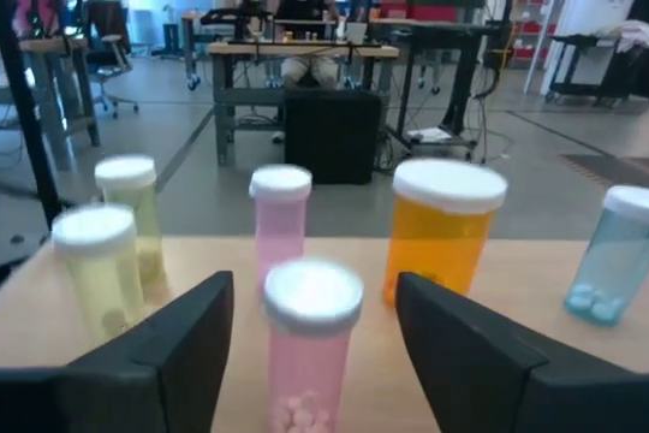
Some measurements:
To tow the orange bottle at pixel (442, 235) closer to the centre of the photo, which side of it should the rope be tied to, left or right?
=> left
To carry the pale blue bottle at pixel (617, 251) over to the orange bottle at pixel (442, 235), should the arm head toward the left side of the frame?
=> yes
